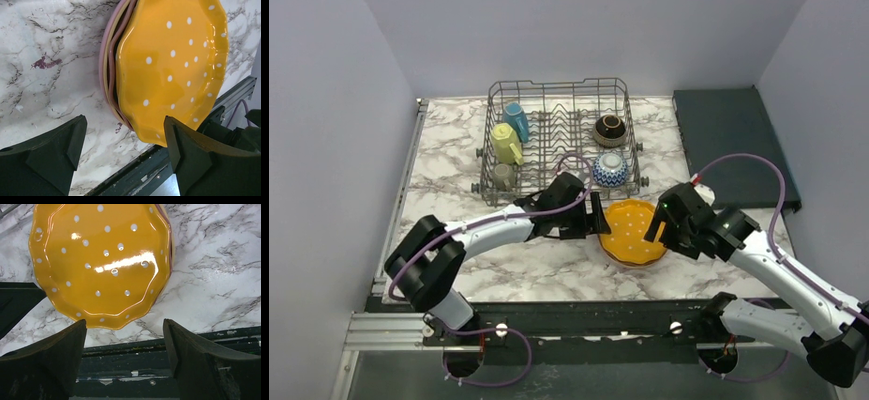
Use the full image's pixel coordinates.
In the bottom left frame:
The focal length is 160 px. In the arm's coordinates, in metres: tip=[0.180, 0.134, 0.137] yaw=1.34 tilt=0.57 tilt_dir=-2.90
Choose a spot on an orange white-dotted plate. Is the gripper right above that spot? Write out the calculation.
Orange white-dotted plate: pixel (102, 261)
Spot straight below the gripper: (141, 300)
Offset right in the picture: about -0.055 m
Offset up in the picture: about 0.049 m
Picture right, in the arm's axes = (cos(yaw), sin(yaw)) = (cos(1.34), sin(1.34)) = (0.229, 0.973)
Picture up, in the arm's axes = (-sin(yaw), cos(yaw)) = (-0.973, 0.229)
Move = offset right * picture right + offset up * picture up = -0.055 * (0.229, 0.973) + 0.049 * (-0.973, 0.229) = (-0.060, -0.042) m
Goal = tip + move = (0.180, 0.134) + (-0.060, -0.042) = (0.120, 0.092) m
Distance to move = sqrt((-0.060)^2 + (-0.042)^2) = 0.073 m
Lined up (within 0.02 m)? 0.073 >= 0.02, so no
